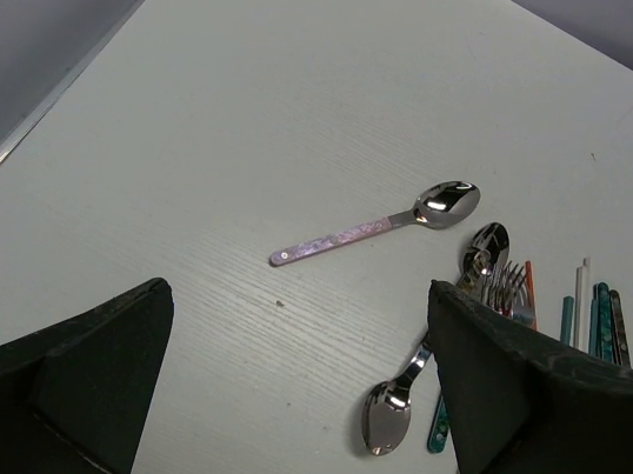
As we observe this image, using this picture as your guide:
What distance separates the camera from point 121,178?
38.7 cm

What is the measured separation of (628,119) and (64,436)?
67.0 cm

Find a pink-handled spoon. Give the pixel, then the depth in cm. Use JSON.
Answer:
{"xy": [347, 234], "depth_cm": 41.3}

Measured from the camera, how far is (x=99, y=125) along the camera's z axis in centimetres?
39.9

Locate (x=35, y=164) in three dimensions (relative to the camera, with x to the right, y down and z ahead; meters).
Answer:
(-0.230, -0.060, 0.374)

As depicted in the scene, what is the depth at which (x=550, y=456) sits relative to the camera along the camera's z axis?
71 millimetres

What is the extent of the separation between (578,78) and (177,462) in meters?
0.604

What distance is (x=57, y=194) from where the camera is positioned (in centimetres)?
37.0

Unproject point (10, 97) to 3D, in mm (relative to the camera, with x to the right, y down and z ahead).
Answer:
(-261, -119, 389)

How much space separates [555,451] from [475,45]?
1.841ft

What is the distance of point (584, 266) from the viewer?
47.1cm

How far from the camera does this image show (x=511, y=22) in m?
0.572

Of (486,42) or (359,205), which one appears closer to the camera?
(359,205)

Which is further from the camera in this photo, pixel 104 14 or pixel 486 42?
pixel 486 42

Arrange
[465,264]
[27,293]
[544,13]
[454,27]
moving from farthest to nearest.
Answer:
[544,13]
[454,27]
[465,264]
[27,293]

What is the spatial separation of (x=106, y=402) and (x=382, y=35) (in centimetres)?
50.1

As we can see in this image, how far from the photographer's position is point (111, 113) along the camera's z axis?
404 millimetres

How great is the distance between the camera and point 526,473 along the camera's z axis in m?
0.079
